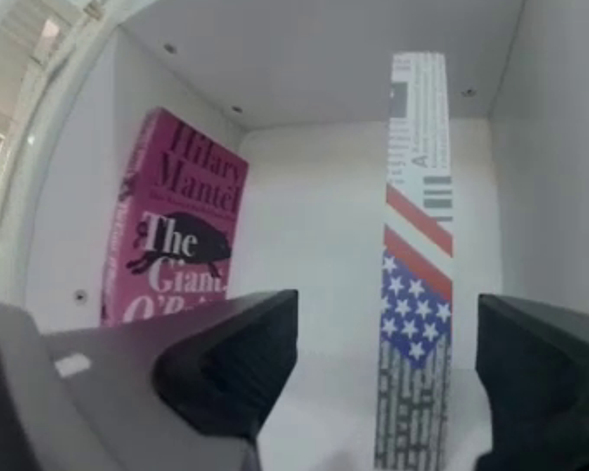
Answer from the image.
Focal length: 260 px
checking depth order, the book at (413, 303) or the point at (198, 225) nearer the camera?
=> book at (413, 303)
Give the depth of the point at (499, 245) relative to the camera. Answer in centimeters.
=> 22.9
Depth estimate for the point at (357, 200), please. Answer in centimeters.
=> 31.6
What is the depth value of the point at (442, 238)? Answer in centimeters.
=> 11.4
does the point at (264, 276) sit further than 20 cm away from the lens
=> yes
